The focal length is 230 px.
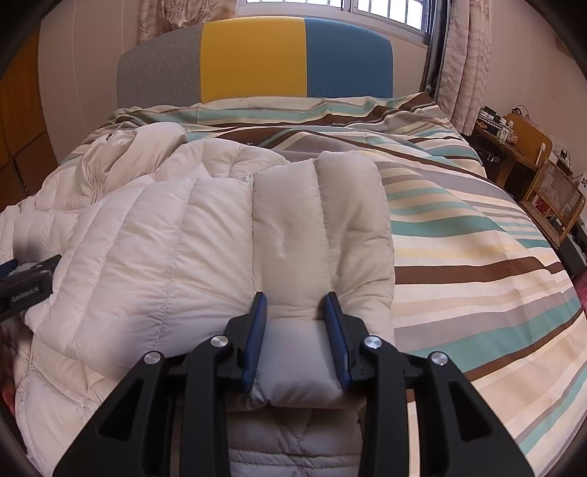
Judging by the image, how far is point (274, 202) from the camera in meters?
0.14

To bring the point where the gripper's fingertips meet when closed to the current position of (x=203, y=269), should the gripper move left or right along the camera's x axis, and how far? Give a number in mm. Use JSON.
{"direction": "left", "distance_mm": 48}

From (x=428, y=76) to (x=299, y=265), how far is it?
1.39 metres

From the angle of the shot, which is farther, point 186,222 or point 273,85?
point 273,85

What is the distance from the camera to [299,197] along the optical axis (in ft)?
0.43

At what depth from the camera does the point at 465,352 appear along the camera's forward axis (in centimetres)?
10.3

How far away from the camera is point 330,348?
0.09m

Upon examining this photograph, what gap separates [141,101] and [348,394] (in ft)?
3.21

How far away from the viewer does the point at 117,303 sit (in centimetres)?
8.6

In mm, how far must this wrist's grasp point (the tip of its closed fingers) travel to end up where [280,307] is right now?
20

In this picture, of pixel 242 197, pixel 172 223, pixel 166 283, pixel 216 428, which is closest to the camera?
pixel 216 428

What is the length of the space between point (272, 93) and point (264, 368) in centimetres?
82.7

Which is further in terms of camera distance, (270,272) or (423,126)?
(423,126)

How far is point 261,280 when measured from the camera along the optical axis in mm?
118

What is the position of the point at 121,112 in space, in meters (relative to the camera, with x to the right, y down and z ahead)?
(-0.648, -0.503, 0.550)

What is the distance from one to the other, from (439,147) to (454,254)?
501mm

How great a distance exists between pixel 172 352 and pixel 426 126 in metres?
0.80

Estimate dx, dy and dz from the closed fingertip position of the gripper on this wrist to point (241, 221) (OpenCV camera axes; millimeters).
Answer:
(-33, -51, 4)

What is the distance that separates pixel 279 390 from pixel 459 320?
0.13 metres

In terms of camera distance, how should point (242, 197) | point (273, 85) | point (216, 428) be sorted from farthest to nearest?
point (273, 85), point (242, 197), point (216, 428)

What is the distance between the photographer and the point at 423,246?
0.548ft

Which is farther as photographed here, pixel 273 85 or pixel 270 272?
pixel 273 85

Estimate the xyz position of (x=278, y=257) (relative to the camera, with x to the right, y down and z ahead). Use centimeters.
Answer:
(-0.8, 0.6, 12.1)

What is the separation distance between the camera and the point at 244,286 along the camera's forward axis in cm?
11.3

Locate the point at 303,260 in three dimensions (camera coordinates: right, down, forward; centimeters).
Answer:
(0.5, 0.8, 11.9)

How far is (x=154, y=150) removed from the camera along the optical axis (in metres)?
0.19

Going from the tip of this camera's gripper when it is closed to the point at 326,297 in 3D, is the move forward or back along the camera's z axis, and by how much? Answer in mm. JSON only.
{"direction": "back", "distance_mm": 20}
